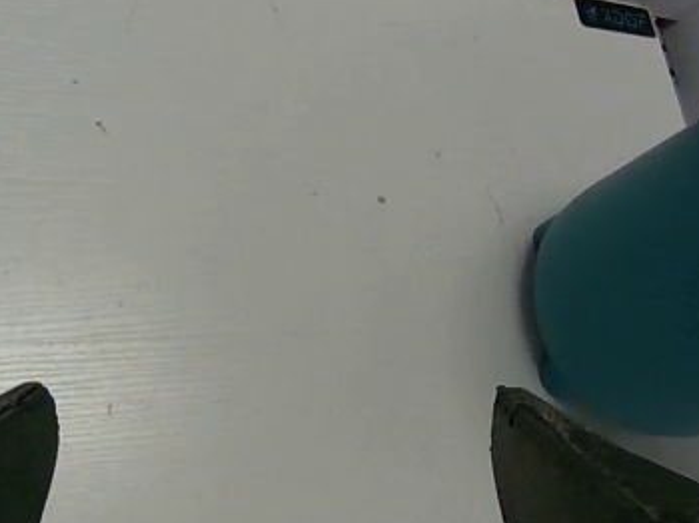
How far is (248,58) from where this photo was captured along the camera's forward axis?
0.561 m

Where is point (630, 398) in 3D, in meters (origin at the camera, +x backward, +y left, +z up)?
(-0.547, -0.193, -0.095)

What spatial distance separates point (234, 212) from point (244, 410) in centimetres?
13.1

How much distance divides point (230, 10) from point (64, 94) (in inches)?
5.74

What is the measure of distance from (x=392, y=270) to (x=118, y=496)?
0.248 m

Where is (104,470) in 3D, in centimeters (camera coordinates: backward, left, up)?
(-42.2, 13.6, -11.6)

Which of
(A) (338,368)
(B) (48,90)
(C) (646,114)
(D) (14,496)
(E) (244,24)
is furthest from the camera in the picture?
(C) (646,114)

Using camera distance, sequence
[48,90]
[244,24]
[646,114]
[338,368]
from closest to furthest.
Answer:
[48,90] < [338,368] < [244,24] < [646,114]

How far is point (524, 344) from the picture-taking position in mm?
608

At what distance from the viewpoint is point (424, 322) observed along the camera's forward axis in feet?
1.860

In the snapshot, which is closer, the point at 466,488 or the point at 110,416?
the point at 110,416

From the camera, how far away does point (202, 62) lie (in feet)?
1.774

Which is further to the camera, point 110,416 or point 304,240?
point 304,240

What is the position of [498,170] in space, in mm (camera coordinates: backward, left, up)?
(-653, -120, 73)

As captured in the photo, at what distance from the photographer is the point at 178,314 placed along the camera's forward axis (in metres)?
0.474

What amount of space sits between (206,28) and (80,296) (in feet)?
0.713

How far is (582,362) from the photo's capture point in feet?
1.841

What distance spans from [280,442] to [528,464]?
1.224 ft

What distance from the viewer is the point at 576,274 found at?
556mm

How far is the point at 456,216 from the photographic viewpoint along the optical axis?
614mm

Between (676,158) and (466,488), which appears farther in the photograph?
(466,488)

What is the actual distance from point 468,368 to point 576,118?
0.280 meters

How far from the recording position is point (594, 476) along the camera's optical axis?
3.84 inches
